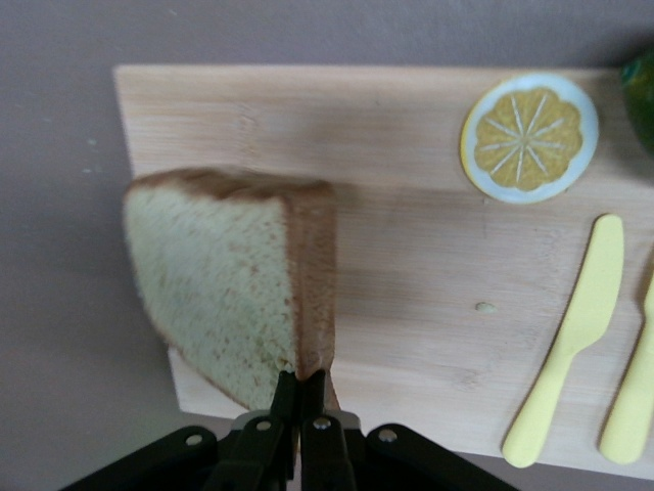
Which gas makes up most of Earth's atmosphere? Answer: Nitrogen
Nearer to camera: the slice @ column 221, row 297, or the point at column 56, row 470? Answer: slice @ column 221, row 297
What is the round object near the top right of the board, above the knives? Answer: A lemon slice
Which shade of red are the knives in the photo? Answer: The knives aren't red; they are pale yellow.
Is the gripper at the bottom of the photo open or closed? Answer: Closed
